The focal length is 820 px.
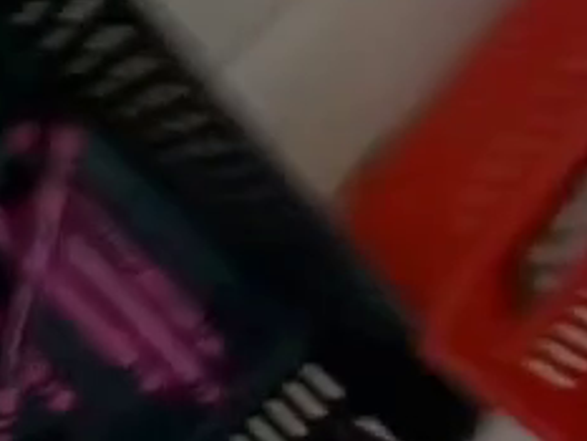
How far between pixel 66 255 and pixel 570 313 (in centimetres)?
16.3

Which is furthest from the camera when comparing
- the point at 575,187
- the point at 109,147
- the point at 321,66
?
the point at 575,187

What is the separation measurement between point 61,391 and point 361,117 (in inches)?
4.07

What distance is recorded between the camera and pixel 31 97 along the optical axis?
0.565 ft

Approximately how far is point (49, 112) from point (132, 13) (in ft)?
0.189

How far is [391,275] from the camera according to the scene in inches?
7.79

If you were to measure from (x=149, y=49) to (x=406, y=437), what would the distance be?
4.74 inches

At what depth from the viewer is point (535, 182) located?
0.181 meters

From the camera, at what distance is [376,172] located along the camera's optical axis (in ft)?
0.741

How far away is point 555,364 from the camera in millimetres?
267

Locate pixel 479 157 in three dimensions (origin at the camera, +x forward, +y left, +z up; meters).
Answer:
(0.200, -0.041, 0.014)

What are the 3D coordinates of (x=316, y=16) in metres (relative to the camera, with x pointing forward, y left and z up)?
(0.203, -0.004, 0.047)

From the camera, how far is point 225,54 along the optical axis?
0.636 feet

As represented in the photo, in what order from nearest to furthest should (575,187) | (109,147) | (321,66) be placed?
(109,147), (321,66), (575,187)

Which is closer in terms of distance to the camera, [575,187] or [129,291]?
[129,291]

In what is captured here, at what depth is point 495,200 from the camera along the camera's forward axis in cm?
18.7

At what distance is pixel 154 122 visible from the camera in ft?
0.532

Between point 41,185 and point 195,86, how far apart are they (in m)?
0.060

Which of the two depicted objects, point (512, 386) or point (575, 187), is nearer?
point (512, 386)

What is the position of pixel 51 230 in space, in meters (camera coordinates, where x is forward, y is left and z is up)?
(0.183, 0.056, -0.002)

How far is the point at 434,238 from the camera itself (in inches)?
7.65

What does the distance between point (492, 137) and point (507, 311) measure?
0.081m
